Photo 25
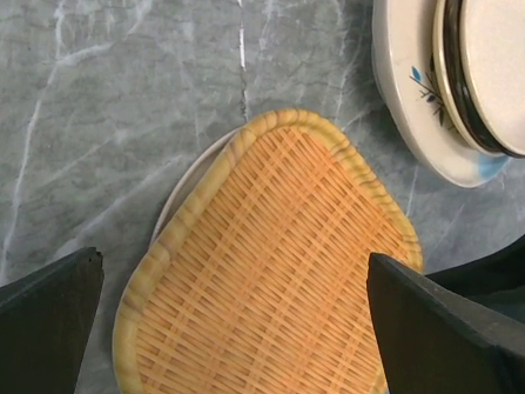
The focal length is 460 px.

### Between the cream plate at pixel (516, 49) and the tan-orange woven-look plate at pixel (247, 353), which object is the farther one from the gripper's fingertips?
The cream plate.

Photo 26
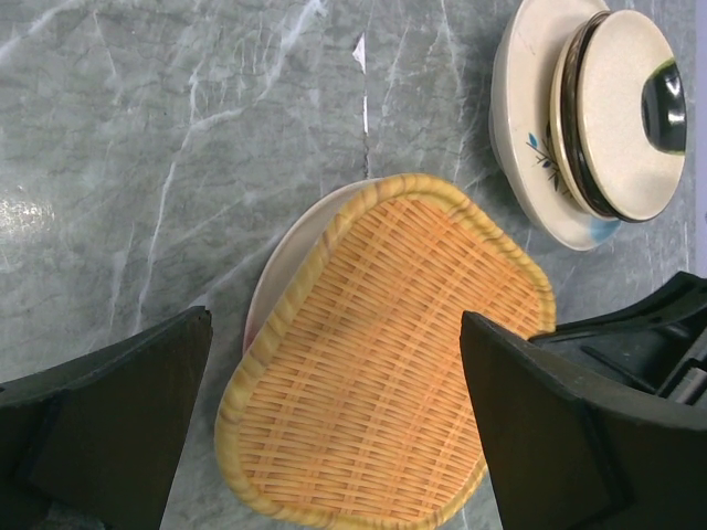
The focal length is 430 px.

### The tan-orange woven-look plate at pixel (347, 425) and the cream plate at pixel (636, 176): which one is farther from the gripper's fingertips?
The cream plate.

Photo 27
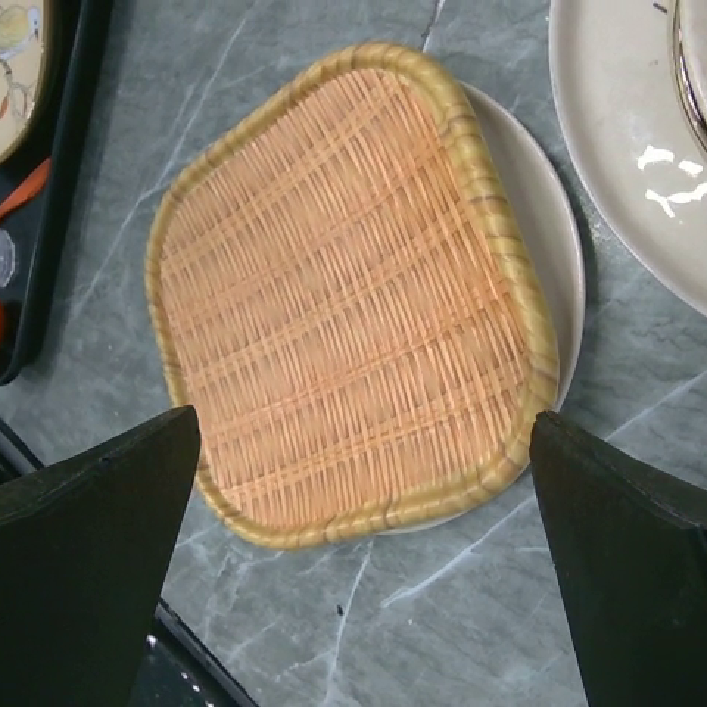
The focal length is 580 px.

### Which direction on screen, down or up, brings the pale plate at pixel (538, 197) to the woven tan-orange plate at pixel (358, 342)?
Down.

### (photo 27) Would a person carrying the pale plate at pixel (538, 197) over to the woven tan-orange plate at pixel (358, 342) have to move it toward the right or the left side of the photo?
Left.

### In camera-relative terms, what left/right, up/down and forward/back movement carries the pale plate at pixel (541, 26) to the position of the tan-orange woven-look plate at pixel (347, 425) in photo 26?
Left by 13.7 centimetres, then down by 26.1 centimetres, then back by 5.8 centimetres.

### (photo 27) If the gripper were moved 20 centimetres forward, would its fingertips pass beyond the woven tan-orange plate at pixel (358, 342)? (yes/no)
Yes.

